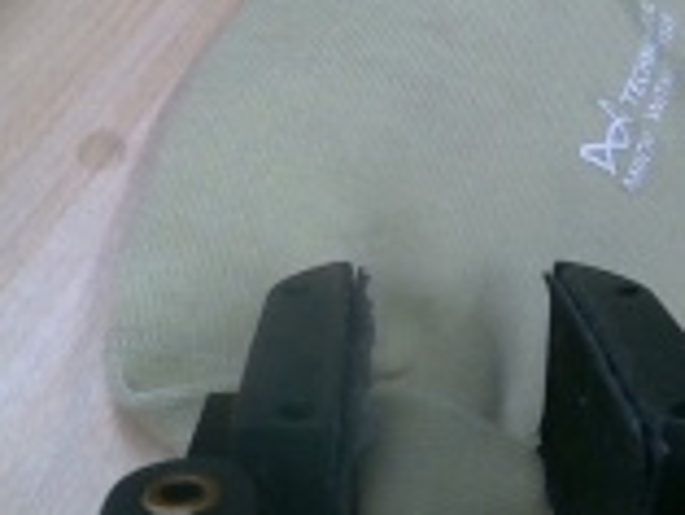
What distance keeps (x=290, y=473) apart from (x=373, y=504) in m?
0.022

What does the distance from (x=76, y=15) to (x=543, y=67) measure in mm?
66

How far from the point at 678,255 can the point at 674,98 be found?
29 millimetres

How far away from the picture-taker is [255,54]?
124mm

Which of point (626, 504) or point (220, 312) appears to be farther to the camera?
point (220, 312)

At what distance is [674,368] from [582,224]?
0.040 metres

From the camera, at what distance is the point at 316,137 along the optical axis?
0.114m

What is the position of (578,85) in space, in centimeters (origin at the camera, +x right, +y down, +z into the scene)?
(3.3, -2.4, 13.0)

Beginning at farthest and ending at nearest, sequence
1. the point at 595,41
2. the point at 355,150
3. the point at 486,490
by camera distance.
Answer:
the point at 595,41 > the point at 355,150 > the point at 486,490

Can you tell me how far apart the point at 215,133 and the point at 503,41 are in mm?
45

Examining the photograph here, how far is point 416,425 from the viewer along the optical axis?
0.305ft

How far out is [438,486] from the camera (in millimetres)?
92

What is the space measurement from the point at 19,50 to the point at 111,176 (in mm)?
24

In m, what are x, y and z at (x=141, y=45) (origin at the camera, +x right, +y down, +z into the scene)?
(-0.028, -0.030, 0.136)

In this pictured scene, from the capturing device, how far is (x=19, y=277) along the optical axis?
4.56 inches

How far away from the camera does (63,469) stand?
0.106 m

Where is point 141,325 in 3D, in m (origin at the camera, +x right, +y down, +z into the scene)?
(-0.021, 0.007, 0.100)

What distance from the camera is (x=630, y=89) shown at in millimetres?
133

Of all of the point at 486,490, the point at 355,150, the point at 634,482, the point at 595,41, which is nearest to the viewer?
the point at 634,482

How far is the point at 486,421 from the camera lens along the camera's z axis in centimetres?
9.5

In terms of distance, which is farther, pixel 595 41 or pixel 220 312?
pixel 595 41

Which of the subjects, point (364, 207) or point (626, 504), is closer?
point (626, 504)

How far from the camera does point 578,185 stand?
0.118 m
